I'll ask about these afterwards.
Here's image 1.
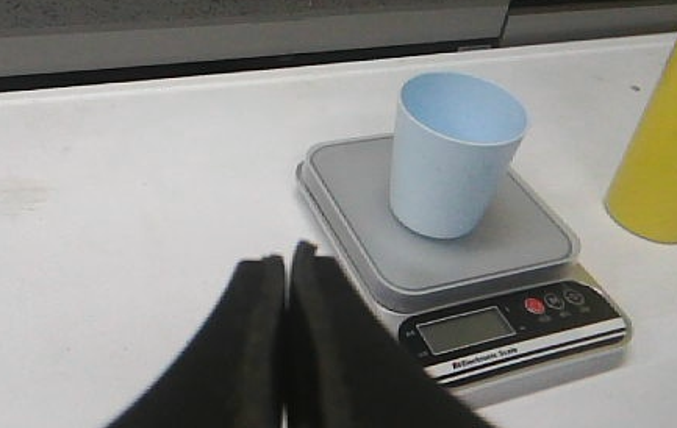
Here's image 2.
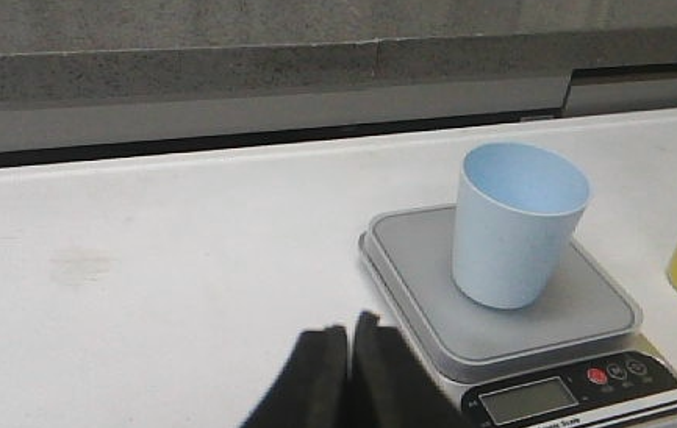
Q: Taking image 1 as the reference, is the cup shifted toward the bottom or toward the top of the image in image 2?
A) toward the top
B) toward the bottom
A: B
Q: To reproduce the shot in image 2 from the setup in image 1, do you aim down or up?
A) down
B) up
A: B
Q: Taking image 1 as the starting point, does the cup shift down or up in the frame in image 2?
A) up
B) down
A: B
